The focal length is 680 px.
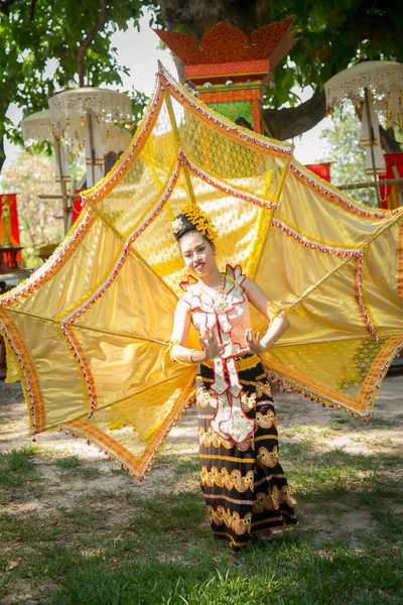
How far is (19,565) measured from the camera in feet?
11.1

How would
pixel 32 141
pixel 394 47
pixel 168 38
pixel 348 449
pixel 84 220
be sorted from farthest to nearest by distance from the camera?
1. pixel 32 141
2. pixel 394 47
3. pixel 168 38
4. pixel 348 449
5. pixel 84 220

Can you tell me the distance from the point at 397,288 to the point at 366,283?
0.18 meters

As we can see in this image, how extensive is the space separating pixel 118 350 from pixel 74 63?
1015 centimetres

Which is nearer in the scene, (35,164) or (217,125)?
(217,125)

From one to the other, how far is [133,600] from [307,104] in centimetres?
986

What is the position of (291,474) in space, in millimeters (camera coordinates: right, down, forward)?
(606, 1155, 4578)

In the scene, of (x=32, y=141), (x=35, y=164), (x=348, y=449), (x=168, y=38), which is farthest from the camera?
(x=35, y=164)

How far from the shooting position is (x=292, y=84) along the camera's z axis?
11.4 m

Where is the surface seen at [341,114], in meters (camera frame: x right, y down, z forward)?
(2.02, -2.72, 9.86)

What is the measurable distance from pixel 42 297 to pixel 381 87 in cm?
725

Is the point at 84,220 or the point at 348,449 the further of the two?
the point at 348,449

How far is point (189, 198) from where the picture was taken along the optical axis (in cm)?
400

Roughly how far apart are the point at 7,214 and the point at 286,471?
12.5 metres

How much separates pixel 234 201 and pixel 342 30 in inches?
287

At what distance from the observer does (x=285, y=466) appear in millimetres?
4773

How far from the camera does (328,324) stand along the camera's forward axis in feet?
13.3

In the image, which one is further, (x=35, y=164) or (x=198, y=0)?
(x=35, y=164)

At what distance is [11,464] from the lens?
5.18m

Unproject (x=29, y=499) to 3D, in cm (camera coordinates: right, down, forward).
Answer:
(-112, 128, 442)

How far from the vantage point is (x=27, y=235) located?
162ft

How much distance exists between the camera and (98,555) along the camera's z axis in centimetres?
343

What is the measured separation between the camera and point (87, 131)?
1006 cm
